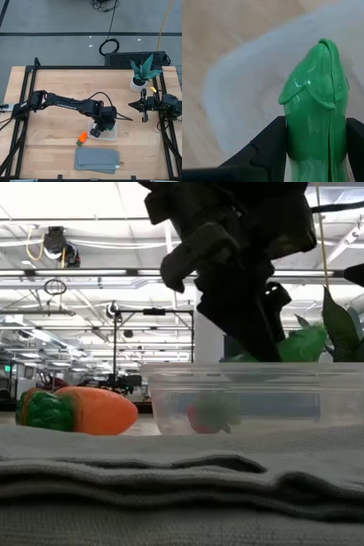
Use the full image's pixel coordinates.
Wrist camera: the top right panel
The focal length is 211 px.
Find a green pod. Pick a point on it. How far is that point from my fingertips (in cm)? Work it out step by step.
Where the fingertips would meet: pixel (321, 129), depth ≈ 11.0 cm
Green pod: pixel (315, 85), depth ≈ 8.8 cm
Forward = object depth − fingertip depth = 8.8 − 11.0 = -2.2 cm
Right of the fingertips ≈ -0.4 cm
Down from the fingertips ≈ -2.2 cm
Distance = √(forward² + right² + down²) = √((-2.2)² + (-0.4)² + (-2.2)²) = 3.1 cm
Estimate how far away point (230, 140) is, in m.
0.162
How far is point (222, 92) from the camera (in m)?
0.165
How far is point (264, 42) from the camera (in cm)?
16.7
